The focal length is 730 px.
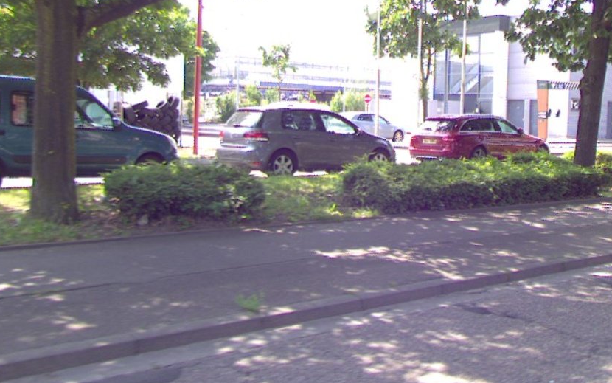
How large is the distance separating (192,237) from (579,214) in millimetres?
6479

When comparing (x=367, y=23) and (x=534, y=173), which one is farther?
(x=367, y=23)

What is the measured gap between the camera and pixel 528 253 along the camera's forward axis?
8.29 meters

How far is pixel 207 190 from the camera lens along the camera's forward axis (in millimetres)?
9198

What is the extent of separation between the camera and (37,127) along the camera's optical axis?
8965 millimetres

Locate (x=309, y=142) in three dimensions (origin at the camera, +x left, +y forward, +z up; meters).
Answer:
(-0.09, 14.67, 0.95)

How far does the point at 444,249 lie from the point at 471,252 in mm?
336

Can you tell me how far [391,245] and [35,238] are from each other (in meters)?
3.78

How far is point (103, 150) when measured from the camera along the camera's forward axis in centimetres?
1220

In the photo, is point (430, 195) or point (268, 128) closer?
point (430, 195)

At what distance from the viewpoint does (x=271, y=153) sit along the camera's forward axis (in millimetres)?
14180

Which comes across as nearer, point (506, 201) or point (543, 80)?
point (506, 201)

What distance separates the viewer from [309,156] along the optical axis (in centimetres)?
1470

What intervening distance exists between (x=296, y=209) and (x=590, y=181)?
6.69 meters

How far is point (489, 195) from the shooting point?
12.0 meters

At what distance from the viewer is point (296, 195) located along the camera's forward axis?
37.9ft

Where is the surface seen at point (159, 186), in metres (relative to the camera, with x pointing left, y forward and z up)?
(1.73, 8.90, 0.07)

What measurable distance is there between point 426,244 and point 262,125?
634 centimetres

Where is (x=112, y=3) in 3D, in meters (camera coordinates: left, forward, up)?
(2.41, 9.23, 2.27)

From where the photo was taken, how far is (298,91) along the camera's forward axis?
71.7 meters

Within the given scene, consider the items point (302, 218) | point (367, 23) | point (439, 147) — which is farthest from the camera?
point (367, 23)

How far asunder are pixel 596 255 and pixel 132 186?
549cm

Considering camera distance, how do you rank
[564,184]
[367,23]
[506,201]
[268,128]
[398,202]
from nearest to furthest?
[398,202]
[506,201]
[564,184]
[268,128]
[367,23]
